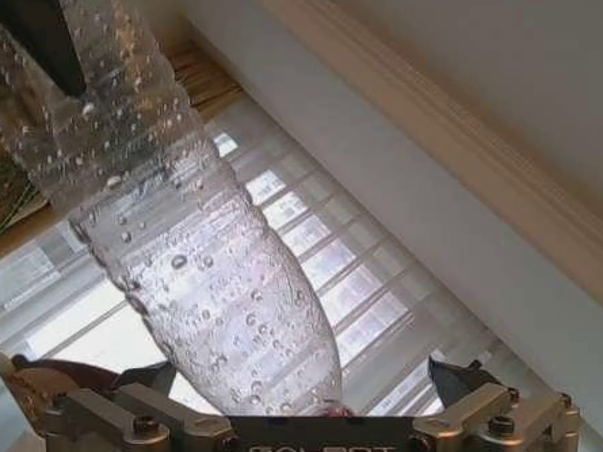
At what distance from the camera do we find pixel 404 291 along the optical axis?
9.038ft

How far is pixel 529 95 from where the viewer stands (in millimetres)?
1865

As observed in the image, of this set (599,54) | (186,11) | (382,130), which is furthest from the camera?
(186,11)

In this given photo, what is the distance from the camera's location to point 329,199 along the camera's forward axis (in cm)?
296.5

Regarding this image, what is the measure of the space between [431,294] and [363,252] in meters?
0.410

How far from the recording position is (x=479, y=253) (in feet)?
7.162

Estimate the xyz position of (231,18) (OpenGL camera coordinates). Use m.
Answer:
(-0.351, 1.030, -2.650)

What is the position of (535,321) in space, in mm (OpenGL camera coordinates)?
(940, -385, -2149)

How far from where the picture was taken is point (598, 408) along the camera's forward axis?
2180 mm

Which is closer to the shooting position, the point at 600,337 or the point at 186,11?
the point at 600,337

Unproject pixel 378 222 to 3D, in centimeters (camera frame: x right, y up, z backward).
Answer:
(42.0, 1.7, -292.9)

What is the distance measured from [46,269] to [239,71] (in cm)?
148.2

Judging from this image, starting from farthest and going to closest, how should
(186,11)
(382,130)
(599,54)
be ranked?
(186,11), (382,130), (599,54)

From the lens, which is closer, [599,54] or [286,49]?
[599,54]

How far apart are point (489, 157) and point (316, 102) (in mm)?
842

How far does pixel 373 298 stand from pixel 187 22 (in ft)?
6.352

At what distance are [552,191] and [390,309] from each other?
3.377 feet

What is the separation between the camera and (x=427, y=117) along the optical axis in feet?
6.931

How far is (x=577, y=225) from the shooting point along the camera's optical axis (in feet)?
6.276

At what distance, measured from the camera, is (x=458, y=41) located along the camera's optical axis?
1.959 m

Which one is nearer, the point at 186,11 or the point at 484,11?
the point at 484,11

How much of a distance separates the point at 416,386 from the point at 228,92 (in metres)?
1.912

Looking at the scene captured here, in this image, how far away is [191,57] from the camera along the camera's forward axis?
3.181 metres
